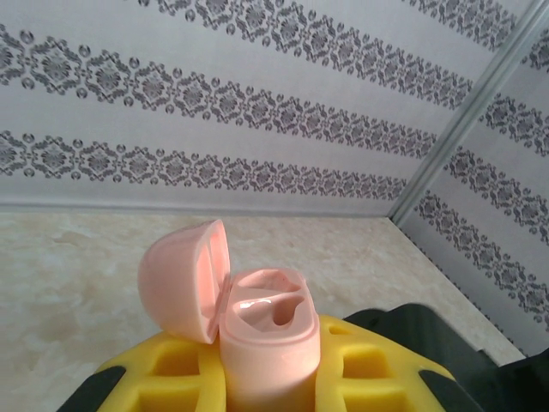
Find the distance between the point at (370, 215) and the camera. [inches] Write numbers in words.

Thirty-six inches.

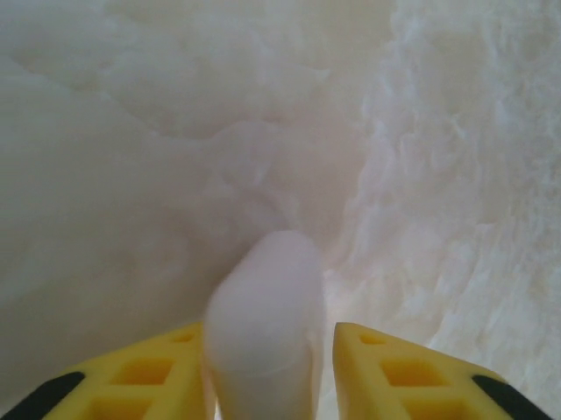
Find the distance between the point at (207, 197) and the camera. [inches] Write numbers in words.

Four inches.

